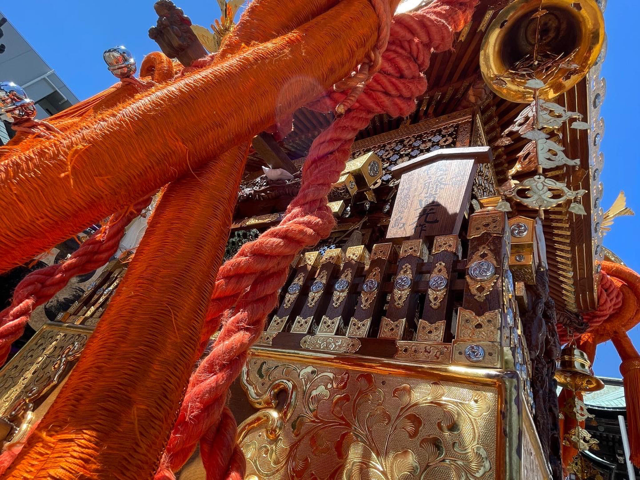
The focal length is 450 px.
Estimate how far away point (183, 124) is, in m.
0.306
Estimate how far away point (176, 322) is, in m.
0.278
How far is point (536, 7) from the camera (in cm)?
74.4
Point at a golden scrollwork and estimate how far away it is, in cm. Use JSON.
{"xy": [330, 343], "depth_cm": 53.0}
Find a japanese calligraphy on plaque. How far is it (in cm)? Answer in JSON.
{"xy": [432, 199], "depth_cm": 67.6}
